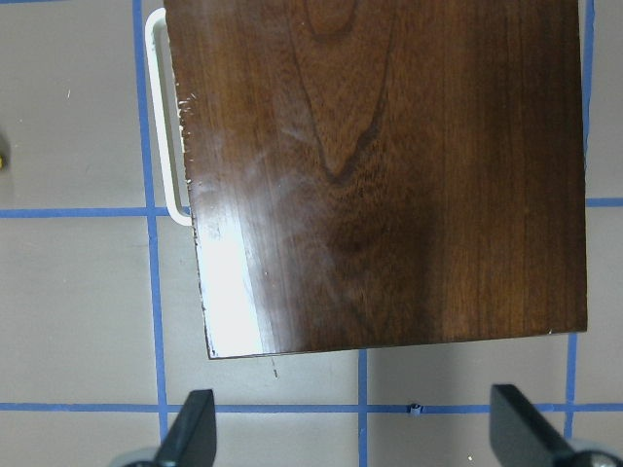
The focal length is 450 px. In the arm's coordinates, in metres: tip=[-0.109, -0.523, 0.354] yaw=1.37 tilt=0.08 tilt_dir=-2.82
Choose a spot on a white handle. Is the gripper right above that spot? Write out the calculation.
White handle: at (154, 23)
Where the gripper would land: (342, 309)
Error right in the image: about -0.138 m
Error up in the image: about 0.213 m
Image right, in the arm's axes = (cos(yaw), sin(yaw)) = (cos(1.37), sin(1.37)) = (0.199, 0.980)
Image up, in the arm's axes = (-sin(yaw), cos(yaw)) = (-0.980, 0.199)
Move = error right * image right + error up * image up = -0.138 * (0.199, 0.980) + 0.213 * (-0.980, 0.199) = (-0.236, -0.093) m
New position = tip + move = (-0.109, -0.523) + (-0.236, -0.093) = (-0.345, -0.616) m
Length of the move = sqrt((-0.236)^2 + (-0.093)^2) = 0.254 m
Lined up (within 0.02 m)? 0.254 >= 0.02, so no
